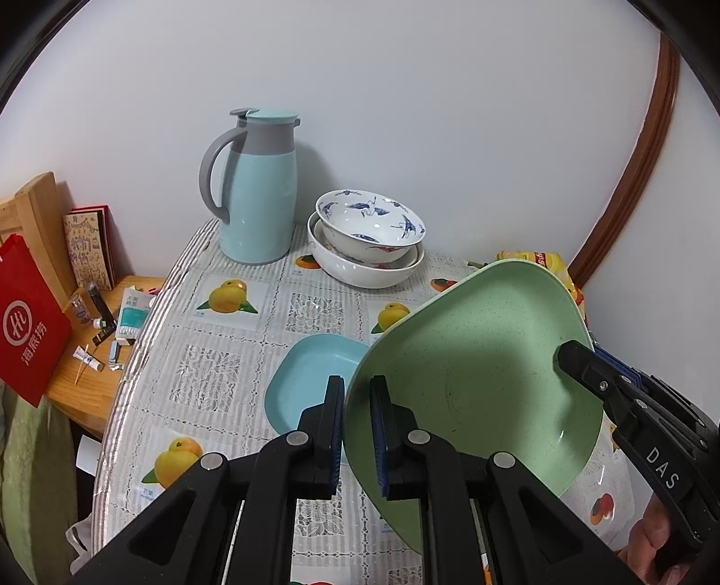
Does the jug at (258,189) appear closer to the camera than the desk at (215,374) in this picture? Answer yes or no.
No.
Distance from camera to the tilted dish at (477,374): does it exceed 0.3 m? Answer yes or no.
No.
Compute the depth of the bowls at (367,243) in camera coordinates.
0.372 m.
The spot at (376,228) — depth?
0.504 m.
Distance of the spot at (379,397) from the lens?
0.096 m.
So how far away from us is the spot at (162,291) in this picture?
0.337 m.
